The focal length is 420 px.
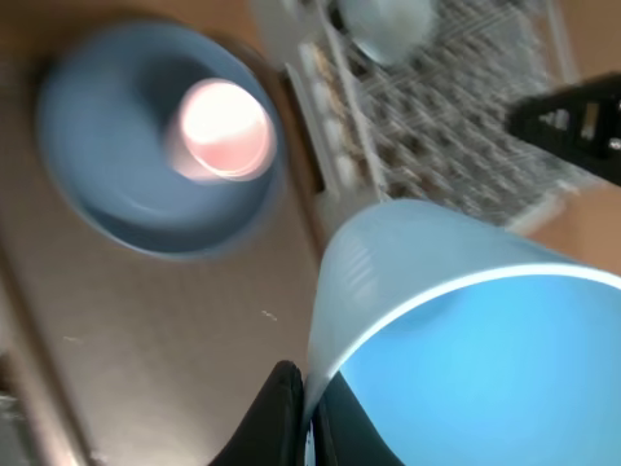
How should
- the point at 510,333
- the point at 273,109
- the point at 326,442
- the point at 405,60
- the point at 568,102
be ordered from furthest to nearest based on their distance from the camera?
the point at 405,60, the point at 273,109, the point at 568,102, the point at 510,333, the point at 326,442

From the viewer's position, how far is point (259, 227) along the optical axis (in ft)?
1.471

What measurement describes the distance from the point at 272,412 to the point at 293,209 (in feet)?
1.340

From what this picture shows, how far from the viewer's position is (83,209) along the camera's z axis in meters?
0.324

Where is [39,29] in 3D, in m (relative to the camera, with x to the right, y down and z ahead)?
(-0.228, -0.172, 0.345)

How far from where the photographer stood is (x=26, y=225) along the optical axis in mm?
328

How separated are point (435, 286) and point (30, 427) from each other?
377mm

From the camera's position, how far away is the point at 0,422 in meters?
0.310

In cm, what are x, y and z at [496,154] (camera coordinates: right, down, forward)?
(27.6, -11.6, 62.9)

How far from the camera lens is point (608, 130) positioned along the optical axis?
244 mm

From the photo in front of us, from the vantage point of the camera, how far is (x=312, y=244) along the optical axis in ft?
1.590

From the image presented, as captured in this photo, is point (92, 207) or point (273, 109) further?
point (273, 109)

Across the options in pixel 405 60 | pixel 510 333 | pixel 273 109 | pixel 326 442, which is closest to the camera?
pixel 326 442

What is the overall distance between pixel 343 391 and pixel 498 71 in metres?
0.685

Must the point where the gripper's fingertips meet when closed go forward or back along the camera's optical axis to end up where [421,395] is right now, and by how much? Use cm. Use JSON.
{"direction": "forward", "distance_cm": 3.9}

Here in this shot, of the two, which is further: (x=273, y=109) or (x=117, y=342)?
(x=273, y=109)

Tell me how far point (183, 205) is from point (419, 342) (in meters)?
0.308

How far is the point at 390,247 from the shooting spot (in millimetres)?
100

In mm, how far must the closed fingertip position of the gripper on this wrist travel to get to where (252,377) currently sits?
362

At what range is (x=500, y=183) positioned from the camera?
2.067ft

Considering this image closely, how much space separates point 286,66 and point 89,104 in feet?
0.666

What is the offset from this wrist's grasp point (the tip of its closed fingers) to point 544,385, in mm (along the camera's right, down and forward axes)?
(66, 7, 19)

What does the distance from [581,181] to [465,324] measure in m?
0.698

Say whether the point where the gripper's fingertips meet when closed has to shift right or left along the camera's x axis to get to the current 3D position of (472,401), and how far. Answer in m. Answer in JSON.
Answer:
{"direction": "right", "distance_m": 0.052}

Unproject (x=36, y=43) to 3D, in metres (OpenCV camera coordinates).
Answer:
(-0.229, -0.159, 0.343)

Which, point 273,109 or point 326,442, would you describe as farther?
point 273,109

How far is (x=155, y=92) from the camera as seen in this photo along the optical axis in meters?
0.391
